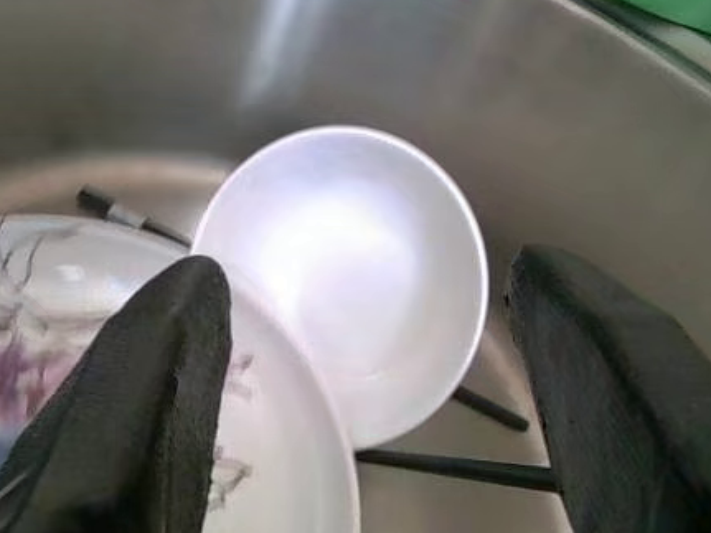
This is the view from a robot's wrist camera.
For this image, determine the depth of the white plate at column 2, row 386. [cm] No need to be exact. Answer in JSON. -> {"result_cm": 21}
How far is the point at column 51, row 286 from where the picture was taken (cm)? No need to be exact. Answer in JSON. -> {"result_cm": 24}
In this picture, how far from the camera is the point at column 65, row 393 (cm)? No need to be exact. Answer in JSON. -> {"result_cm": 7}
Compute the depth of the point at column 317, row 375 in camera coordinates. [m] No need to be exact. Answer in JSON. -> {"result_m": 0.24}
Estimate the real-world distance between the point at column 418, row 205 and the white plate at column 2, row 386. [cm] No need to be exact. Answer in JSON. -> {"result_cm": 17}
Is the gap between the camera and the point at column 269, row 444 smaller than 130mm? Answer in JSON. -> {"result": false}
